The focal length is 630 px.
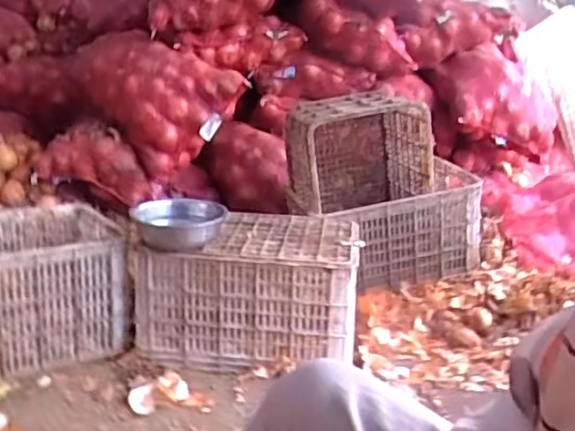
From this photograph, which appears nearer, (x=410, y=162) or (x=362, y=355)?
(x=362, y=355)

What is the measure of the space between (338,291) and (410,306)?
334mm

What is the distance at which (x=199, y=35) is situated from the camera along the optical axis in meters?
1.73

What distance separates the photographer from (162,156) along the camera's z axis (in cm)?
179.9

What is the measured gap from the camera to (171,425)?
3.918 ft

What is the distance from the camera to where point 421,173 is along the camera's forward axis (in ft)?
5.07

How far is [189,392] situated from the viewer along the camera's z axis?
1259 mm

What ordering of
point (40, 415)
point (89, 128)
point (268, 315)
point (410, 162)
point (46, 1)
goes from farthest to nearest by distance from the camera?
point (46, 1) → point (89, 128) → point (410, 162) → point (268, 315) → point (40, 415)

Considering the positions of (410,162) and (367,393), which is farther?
(410,162)

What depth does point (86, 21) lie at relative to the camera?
2.34m

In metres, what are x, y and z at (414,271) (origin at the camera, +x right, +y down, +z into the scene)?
(0.321, 0.141, 1.606)

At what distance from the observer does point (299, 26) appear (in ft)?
5.48

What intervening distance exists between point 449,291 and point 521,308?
0.17 meters

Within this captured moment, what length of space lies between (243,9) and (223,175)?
0.51 m

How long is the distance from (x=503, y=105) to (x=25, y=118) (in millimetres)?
1575

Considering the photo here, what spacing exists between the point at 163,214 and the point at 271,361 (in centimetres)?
41.0

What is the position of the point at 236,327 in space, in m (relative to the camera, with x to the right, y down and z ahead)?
(-0.110, 0.241, 1.350)

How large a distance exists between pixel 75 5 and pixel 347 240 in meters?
1.52

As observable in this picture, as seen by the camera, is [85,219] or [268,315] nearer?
[268,315]

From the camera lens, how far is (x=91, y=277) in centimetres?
133.4

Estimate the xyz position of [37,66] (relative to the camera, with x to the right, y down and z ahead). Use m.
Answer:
(-0.927, -0.555, 2.317)

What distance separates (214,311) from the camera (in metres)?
1.35

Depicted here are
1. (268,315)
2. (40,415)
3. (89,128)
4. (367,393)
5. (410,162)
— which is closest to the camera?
(367,393)
